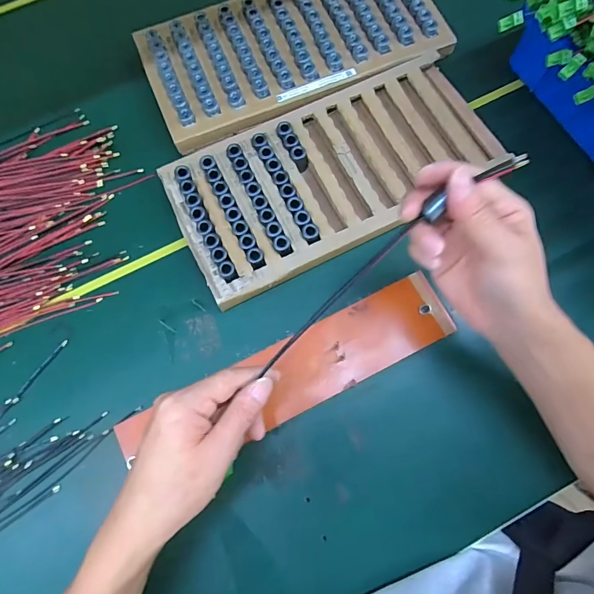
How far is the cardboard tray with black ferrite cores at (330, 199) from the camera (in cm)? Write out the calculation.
Endpoints: (187, 243), (469, 107)
Real span: about 34.1 cm
Apparent span = sqrt((469 - 187)^2 + (243 - 107)^2) = 313 px
Focal length: about 390 px
Depth = focal length * real span / apparent span = 390 * 34.1 / 313 = 42.5 cm
